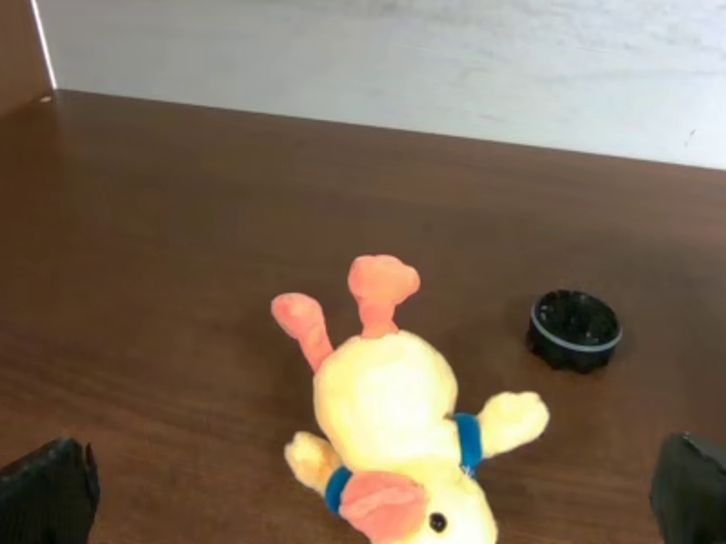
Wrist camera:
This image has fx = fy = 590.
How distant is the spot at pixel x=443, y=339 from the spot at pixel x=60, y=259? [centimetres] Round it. approx 28 centimetres
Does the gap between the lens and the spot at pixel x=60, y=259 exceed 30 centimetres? yes
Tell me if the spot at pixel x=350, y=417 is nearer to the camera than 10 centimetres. no
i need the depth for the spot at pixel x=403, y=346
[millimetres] It's 269 millimetres away.
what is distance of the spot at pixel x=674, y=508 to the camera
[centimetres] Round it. Looks like 9 centimetres.
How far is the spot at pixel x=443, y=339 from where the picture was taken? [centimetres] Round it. Around 37 centimetres.
